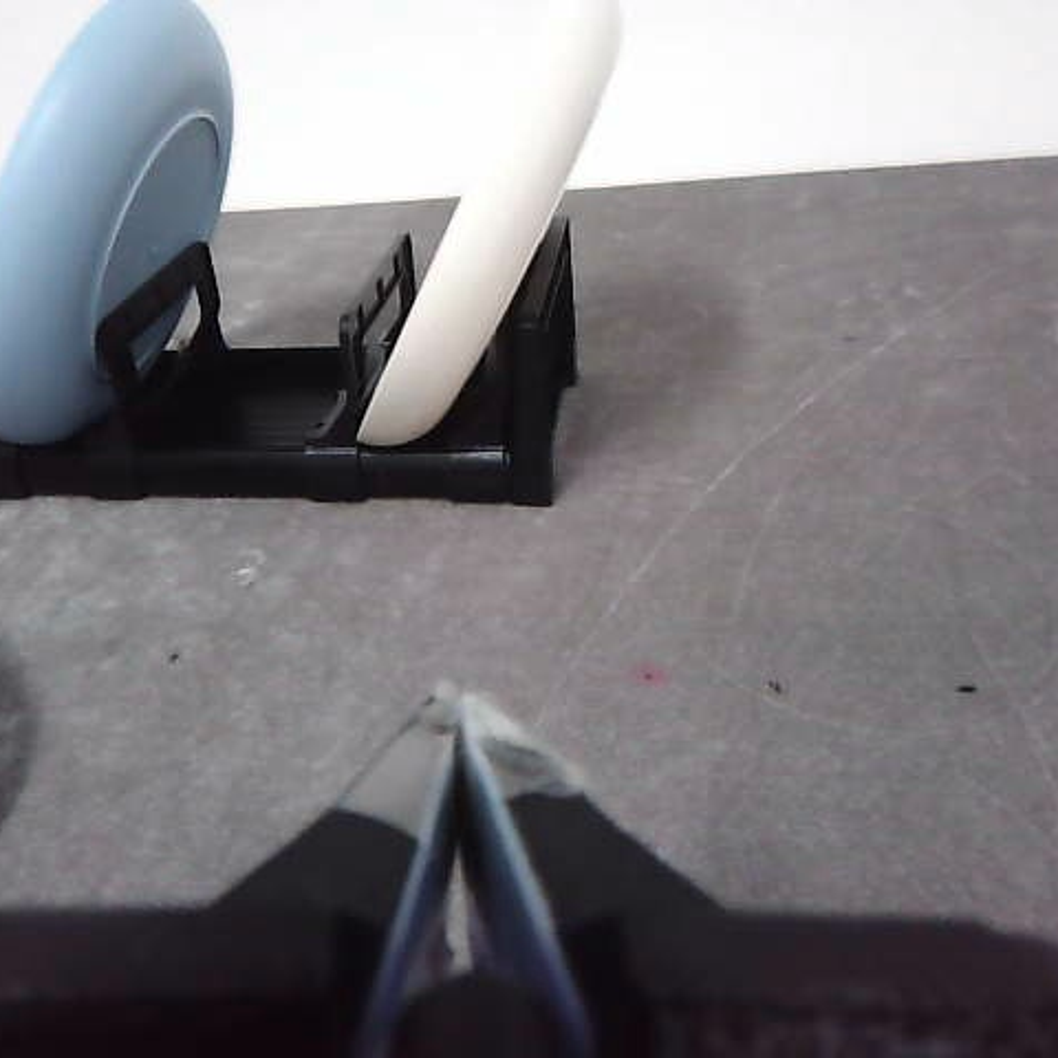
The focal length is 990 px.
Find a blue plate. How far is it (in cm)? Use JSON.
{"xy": [102, 210], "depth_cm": 34.0}
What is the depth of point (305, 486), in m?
0.413
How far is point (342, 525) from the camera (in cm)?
39.6
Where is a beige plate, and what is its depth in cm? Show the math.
Position in the image: (499, 201)
Edge pixels: (456, 208), (542, 243)
Size in pixels = sqrt((542 - 456)^2 + (243 - 208)^2) = 93 px
Actual size ≈ 2.9 cm
Depth = focal length * actual size / size in pixels = 990 * 2.9 / 93 = 30.9 cm
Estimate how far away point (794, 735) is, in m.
0.279
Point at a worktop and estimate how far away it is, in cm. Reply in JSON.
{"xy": [838, 549], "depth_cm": 34.5}
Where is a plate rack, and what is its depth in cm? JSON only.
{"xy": [292, 433], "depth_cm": 45.2}
